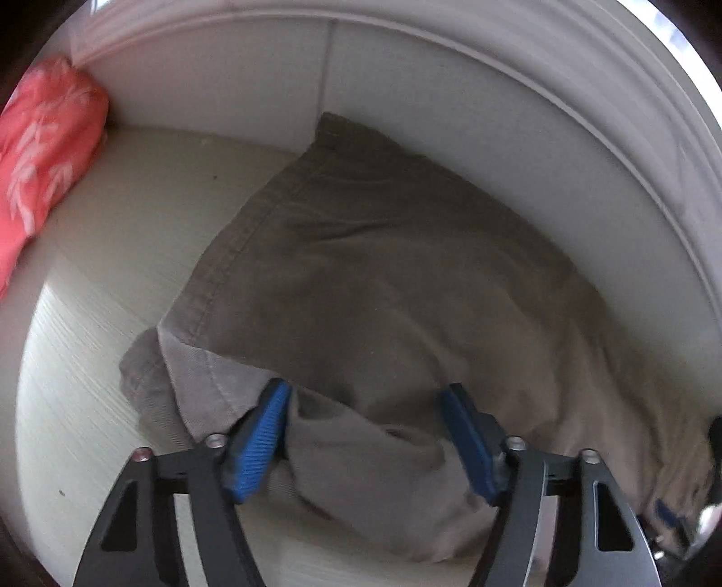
Query: Which sits in front relative to the camera, point column 227, row 212 or point column 216, row 470?
A: point column 216, row 470
B: point column 227, row 212
Result: A
Query: If I drew a straight line from point column 196, row 166 to point column 198, row 223, how long would it be?
A: 2.5 in
B: 1.4 in
Result: A
Query: What distance separates point column 474, row 201 from the camera?
A: 11.0 in
B: 5.9 in
Result: B
